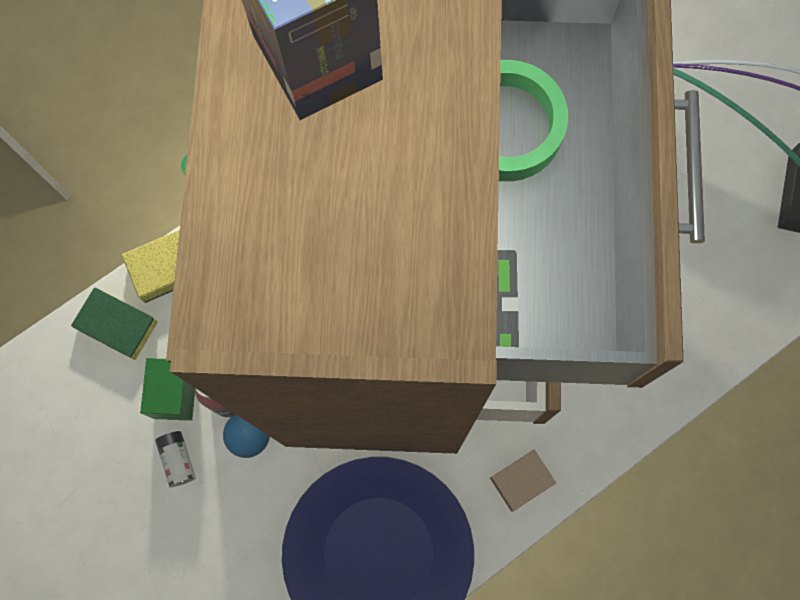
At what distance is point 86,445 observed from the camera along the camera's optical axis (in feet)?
3.736

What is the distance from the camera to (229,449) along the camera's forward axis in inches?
43.13

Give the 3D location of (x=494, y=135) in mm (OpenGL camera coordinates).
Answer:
(66, 114, -634)

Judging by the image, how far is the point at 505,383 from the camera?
996mm

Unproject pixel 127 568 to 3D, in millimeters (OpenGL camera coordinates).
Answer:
(-328, -323, -1102)

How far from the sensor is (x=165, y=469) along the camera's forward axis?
110.3 centimetres

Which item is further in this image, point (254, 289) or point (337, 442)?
point (337, 442)

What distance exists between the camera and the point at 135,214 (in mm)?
1984

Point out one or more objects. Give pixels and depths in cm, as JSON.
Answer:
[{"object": "plate", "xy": [378, 536], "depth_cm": 110.3}, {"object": "ball", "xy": [243, 438], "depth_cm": 108.2}]

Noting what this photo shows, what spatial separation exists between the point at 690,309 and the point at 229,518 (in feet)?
2.083

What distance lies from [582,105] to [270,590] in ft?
2.218

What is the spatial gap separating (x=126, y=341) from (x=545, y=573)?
1.020m

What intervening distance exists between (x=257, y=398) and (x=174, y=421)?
0.477 m

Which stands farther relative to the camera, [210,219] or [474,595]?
[474,595]

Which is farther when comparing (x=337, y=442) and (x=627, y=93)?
(x=337, y=442)

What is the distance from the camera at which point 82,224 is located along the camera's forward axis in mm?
1980

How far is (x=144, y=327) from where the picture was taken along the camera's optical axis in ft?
3.771

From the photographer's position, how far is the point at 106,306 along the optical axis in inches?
45.54
